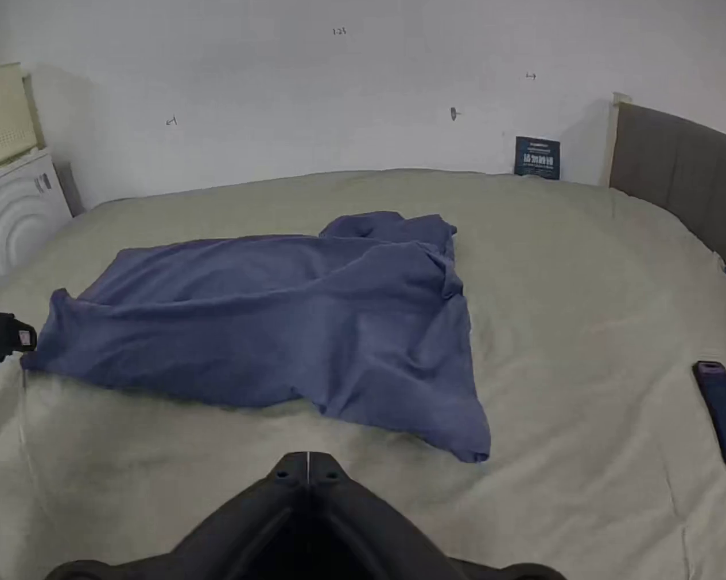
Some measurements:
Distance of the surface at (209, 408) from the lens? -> Approximately 26.5cm.
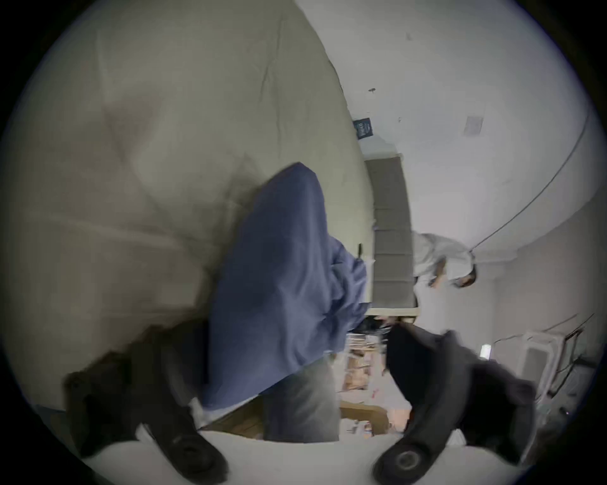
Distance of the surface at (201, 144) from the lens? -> Approximately 8.3cm.
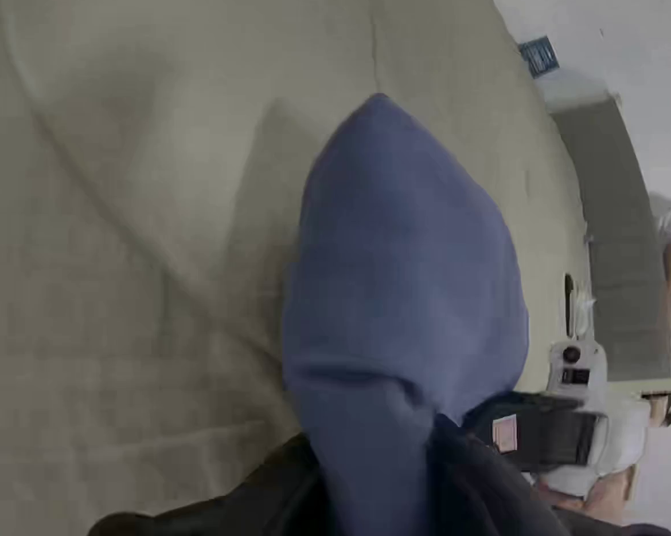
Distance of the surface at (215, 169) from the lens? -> Approximately 9.6cm.
